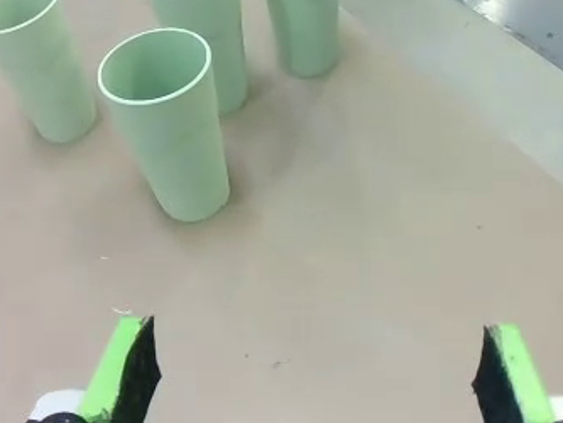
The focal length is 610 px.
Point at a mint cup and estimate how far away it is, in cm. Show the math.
Location: (154, 80)
Edges: (120, 133), (219, 119)
Size in pixels = sqrt((219 - 120)^2 + (133 - 119)^2) = 100 px
True size ≈ 7.9 cm
Depth = focal length * true size / size in pixels = 610 * 7.9 / 100 = 48.2 cm
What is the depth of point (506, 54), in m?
2.042
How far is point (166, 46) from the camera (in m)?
0.487
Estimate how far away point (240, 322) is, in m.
0.476
